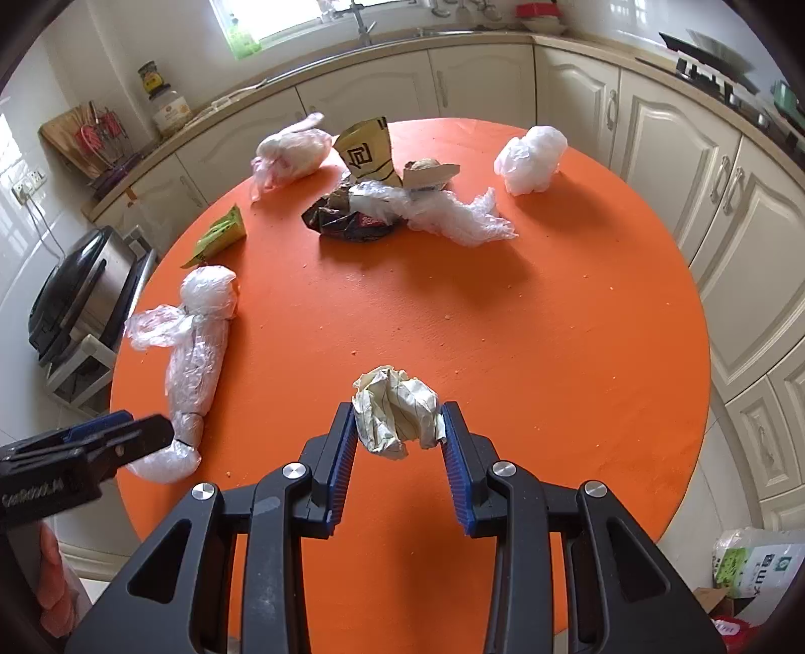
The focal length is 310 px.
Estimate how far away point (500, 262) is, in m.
0.20
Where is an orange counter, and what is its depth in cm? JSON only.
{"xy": [579, 362], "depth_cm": 14.7}
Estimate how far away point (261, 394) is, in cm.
18.3
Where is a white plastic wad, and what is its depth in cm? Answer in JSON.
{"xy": [531, 159], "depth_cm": 20.3}
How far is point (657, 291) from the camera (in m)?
0.15
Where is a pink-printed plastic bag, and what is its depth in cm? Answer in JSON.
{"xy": [292, 151], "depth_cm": 30.4}
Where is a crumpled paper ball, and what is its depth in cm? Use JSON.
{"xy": [395, 410], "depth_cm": 11.4}
